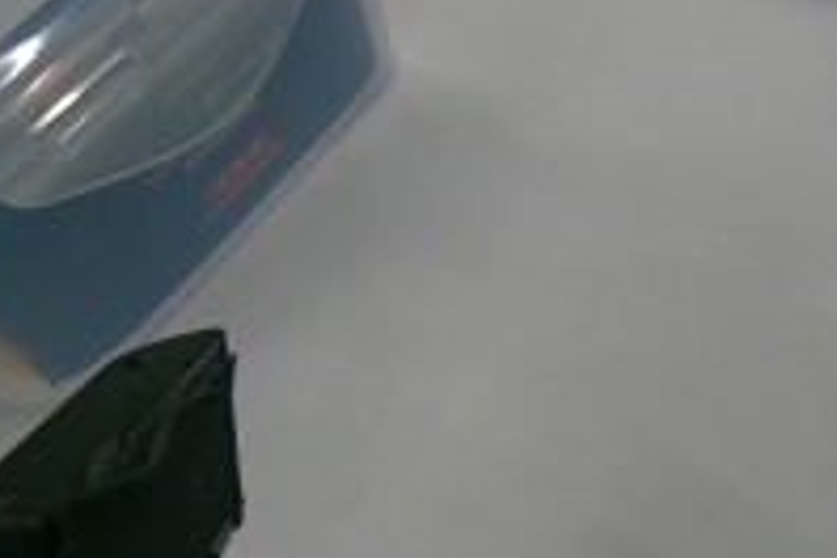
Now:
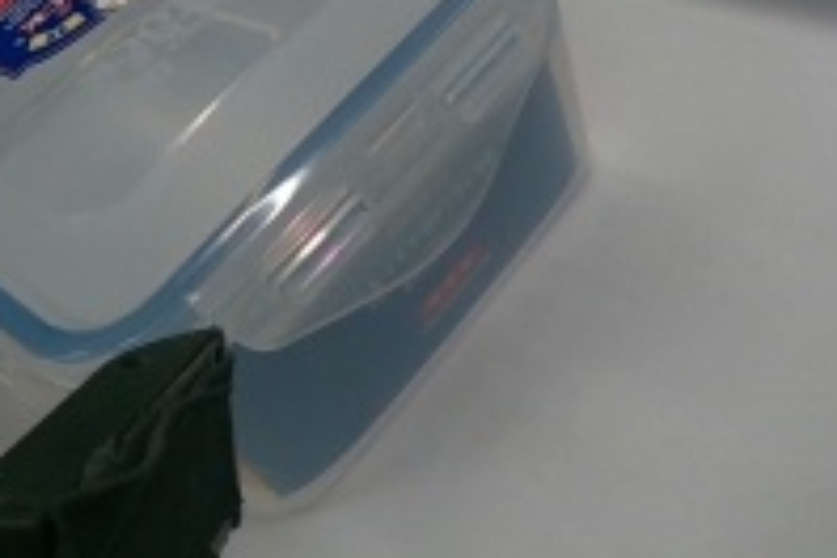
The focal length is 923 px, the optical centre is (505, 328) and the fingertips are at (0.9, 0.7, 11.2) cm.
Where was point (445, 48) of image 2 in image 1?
out of view
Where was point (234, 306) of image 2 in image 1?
out of view
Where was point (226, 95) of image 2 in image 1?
out of view
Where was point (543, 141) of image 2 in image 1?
[336, 25]
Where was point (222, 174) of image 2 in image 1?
out of view
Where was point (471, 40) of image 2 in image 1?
out of view
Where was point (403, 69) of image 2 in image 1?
out of view
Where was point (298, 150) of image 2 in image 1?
out of view
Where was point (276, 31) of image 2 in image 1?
out of view
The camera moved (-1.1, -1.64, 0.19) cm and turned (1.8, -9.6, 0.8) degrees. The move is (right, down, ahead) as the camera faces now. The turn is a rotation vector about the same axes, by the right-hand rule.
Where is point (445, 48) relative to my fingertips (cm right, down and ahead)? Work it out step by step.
Same point in image 1: out of view, so can't triangulate
Estimated depth ≈ 15.3 cm
Right of the camera = (x - centre x) × depth / focal length = (445 - 505) × 15.3 / 923 = -1.0 cm
Down from the camera = (y - centre y) × depth / focal length = (48 - 328) × 15.3 / 923 = -4.6 cm
From the fingertips = (right, down, depth) - fingertips = (-1.0, -4.6, 15.3) - (0.9, 0.7, 11.2) = (-1.9, -5.3, 4.1) cm
Would closing now pinch that exact spot? no
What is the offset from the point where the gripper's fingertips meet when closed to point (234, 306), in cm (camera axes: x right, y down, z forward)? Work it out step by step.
Same point in image 1: out of view, so can't triangulate
Estimated depth ≈ 13.9 cm
Right of the camera = (x - centre x) × depth / focal length = (234 - 505) × 13.9 / 923 = -4.1 cm
Down from the camera = (y - centre y) × depth / focal length = (306 - 328) × 13.9 / 923 = -0.3 cm
From the fingertips = (right, down, depth) - fingertips = (-4.1, -0.3, 13.9) - (0.9, 0.7, 11.2) = (-5.0, -1.0, 2.7) cm
Would closing now pinch that exact spot? no
